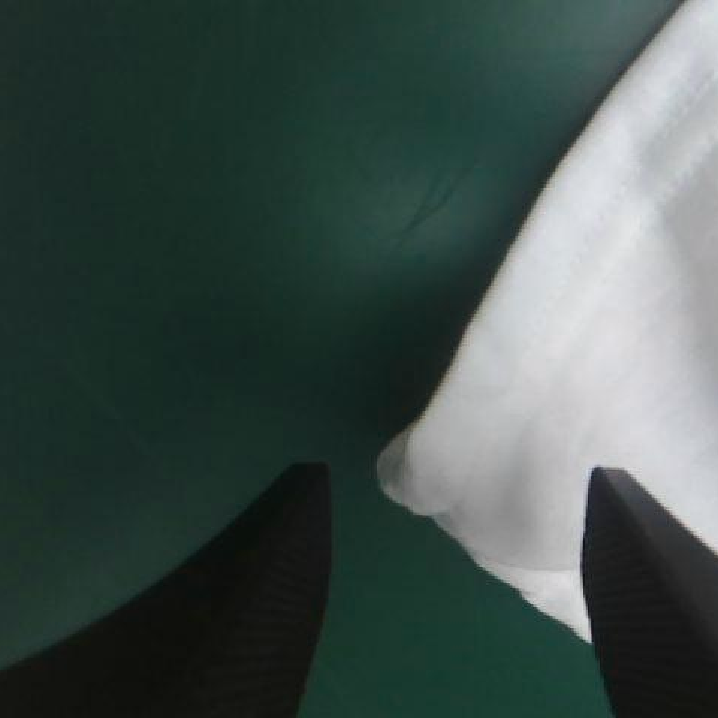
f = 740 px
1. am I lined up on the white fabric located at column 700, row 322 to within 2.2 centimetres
No.
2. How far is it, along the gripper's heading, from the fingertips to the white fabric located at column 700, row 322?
Roughly 0.023 metres ahead of the tips.
